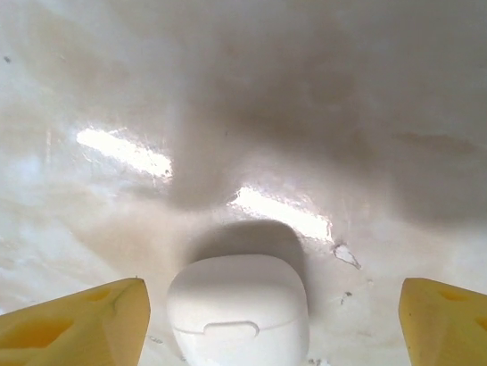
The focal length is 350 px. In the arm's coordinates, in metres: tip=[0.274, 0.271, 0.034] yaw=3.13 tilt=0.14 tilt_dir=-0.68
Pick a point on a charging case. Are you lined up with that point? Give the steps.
Charging case: pixel (238, 314)
Going straight down, the gripper lands at: (281, 246)
Offset right in the image: about -0.011 m
Offset up in the image: about -0.012 m
Image right, in the arm's axes = (cos(yaw), sin(yaw)) = (cos(3.13), sin(3.13)) = (-1.000, 0.012)
Image up, in the arm's axes = (-sin(yaw), cos(yaw)) = (-0.012, -1.000)
Move = offset right * image right + offset up * image up = -0.011 * (-1.000, 0.012) + (-0.012) * (-0.012, -1.000) = (0.011, 0.012) m
New position = tip + move = (0.274, 0.271) + (0.011, 0.012) = (0.285, 0.283) m
Length of the move = sqrt(0.011^2 + 0.012^2) = 0.016 m
Lined up (within 0.02 m)? 0.016 < 0.02, so yes
